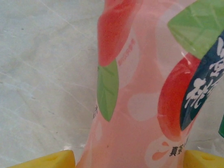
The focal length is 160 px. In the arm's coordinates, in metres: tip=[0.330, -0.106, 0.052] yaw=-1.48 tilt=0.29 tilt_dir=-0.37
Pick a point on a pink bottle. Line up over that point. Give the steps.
Pink bottle: at (138, 102)
Going straight down, the gripper lands at: (128, 158)
Error right in the image ~ 0.000 m
Error up in the image ~ 0.040 m
Image right, in the arm's axes = (cos(yaw), sin(yaw)) = (cos(-1.48), sin(-1.48)) = (0.091, -0.996)
Image up, in the arm's axes = (-sin(yaw), cos(yaw)) = (0.996, 0.091)
Move = error right * image right + error up * image up = 0.000 * (0.091, -0.996) + 0.040 * (0.996, 0.091) = (0.040, 0.004) m
Target = tip + move = (0.330, -0.106) + (0.040, 0.004) = (0.370, -0.102) m
Length of the move = sqrt(0.040**2 + 0.004**2) = 0.040 m
Already lined up (within 0.02 m)? 0.040 >= 0.02, so no
